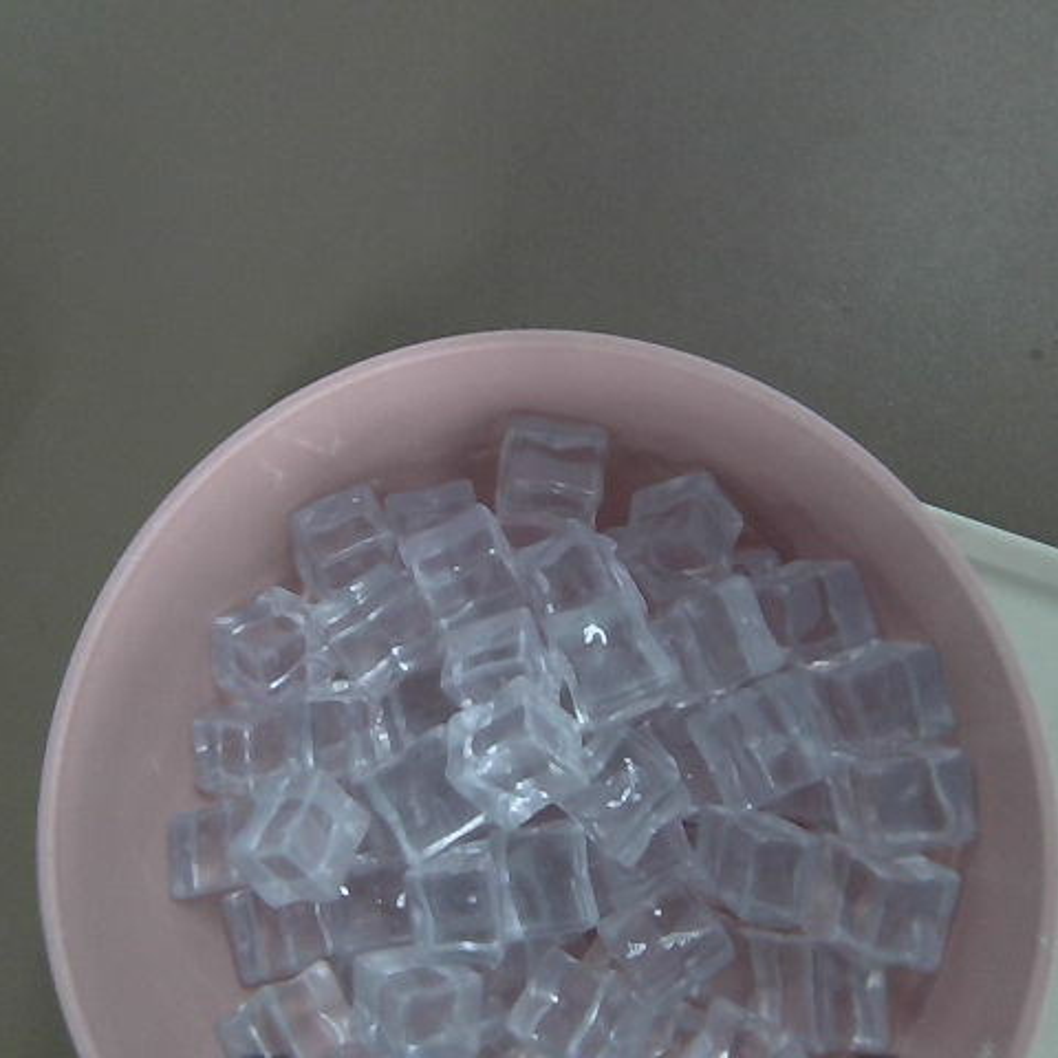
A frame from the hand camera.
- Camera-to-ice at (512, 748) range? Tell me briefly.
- 22.5 centimeters from the camera.
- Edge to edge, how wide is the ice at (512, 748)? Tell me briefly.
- The ice at (512, 748): about 3.1 centimeters.
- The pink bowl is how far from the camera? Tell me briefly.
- 22.8 centimeters or so.
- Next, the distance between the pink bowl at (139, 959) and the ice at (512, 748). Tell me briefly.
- Just about 9.6 centimeters.
